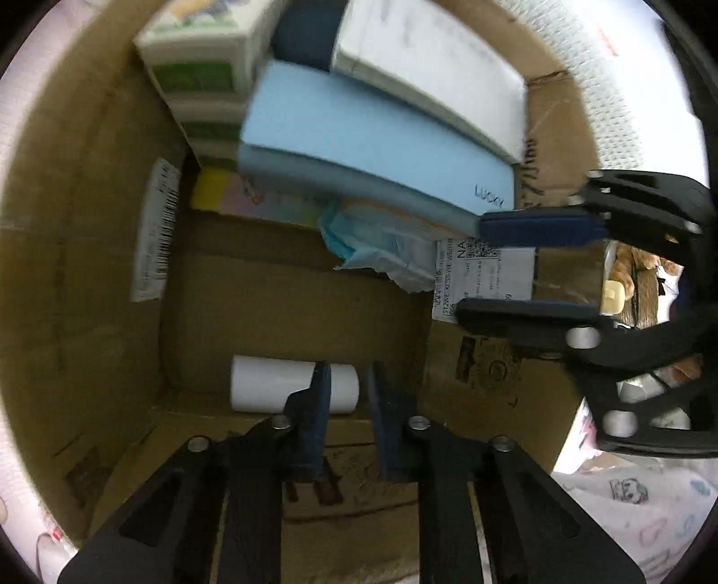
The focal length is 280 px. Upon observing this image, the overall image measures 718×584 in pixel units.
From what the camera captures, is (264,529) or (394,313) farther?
(394,313)

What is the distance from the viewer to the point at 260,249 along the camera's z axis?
0.684 ft

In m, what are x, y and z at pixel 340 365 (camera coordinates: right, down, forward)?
(-0.014, 0.056, 0.236)

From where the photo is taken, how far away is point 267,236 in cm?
20.9

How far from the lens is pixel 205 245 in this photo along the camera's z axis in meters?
0.192

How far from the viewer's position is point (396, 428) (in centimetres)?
7.8

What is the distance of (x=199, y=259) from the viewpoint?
0.628 feet

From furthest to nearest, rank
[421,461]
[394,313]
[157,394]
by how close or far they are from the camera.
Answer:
[394,313] > [157,394] > [421,461]

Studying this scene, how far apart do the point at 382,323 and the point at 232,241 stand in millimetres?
149

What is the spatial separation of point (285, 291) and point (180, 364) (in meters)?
0.112

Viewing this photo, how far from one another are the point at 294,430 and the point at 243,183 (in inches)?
7.43

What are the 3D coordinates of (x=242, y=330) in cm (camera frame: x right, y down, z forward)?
(-9.3, 2.4, 21.0)

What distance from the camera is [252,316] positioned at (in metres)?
0.212

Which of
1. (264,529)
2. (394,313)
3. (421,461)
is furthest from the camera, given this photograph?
(394,313)

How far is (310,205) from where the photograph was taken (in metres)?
0.212

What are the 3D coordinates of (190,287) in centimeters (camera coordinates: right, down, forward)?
(-13.2, -1.1, 19.1)

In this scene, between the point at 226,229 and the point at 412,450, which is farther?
the point at 226,229

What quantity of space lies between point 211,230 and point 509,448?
22.9 cm

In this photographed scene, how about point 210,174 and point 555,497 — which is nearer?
point 555,497

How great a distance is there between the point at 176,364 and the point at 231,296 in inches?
3.06

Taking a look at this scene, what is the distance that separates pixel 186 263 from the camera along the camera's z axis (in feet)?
0.616

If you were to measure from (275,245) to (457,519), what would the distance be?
21.2 centimetres

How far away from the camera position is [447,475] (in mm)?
56
